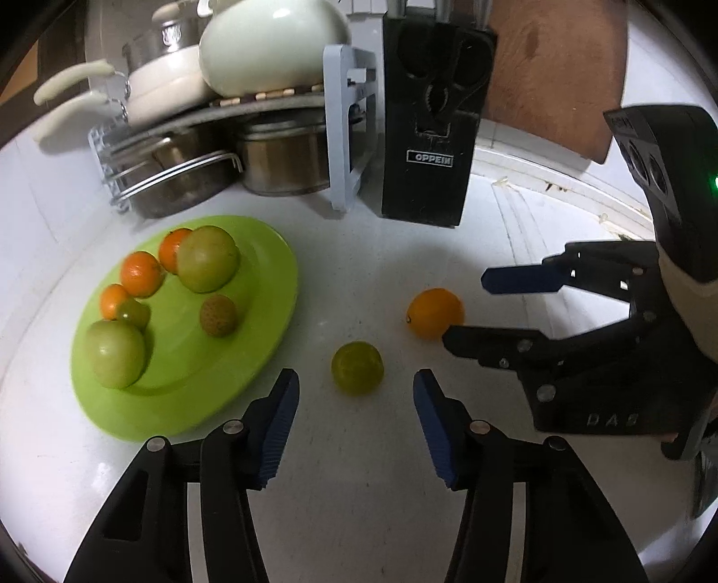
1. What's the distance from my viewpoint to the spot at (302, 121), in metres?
0.236 metres.
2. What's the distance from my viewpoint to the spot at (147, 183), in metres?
0.226 metres.
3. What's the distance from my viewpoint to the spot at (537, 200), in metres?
0.329 metres.
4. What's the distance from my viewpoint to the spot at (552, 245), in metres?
0.255 metres.
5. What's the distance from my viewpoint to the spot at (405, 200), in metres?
0.252 metres.
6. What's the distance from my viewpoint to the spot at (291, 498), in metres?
0.114 metres.
